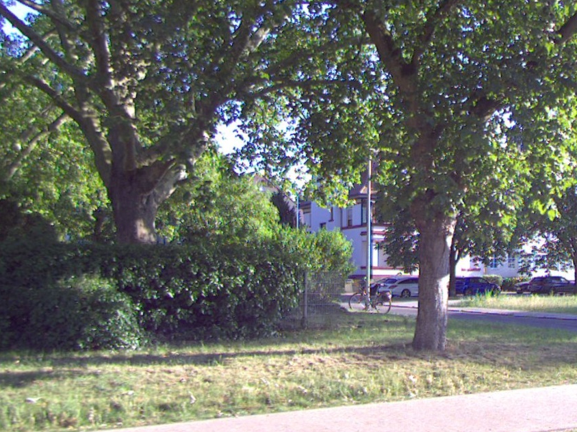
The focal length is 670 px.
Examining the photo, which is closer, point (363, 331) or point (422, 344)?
point (422, 344)

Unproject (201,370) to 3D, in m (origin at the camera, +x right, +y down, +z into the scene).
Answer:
(-0.97, 1.68, 7.68)

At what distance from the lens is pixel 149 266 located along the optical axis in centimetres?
1105

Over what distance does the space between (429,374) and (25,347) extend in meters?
5.25

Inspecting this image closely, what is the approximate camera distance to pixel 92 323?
937 cm

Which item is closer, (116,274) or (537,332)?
(116,274)

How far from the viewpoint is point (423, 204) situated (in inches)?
378

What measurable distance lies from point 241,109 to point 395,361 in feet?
17.4

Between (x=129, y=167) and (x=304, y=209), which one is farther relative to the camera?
(x=304, y=209)

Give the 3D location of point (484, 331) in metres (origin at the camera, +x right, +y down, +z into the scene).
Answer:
(3.60, 2.03, 11.98)

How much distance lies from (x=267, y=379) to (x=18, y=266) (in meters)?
4.49

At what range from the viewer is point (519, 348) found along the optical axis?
31.7 feet

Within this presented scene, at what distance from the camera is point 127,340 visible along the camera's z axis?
9.77 metres

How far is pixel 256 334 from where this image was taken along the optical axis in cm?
1118

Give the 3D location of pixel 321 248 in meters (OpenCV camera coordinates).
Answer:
(0.94, 0.89, 18.93)

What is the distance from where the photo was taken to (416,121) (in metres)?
9.96

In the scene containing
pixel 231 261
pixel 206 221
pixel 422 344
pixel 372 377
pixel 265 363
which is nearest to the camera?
pixel 372 377

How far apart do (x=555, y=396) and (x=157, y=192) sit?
1380 centimetres

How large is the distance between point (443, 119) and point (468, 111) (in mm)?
884

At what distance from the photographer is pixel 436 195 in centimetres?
831

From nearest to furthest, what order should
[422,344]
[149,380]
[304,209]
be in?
1. [149,380]
2. [422,344]
3. [304,209]

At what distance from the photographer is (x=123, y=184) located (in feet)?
59.1

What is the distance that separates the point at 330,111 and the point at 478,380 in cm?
496
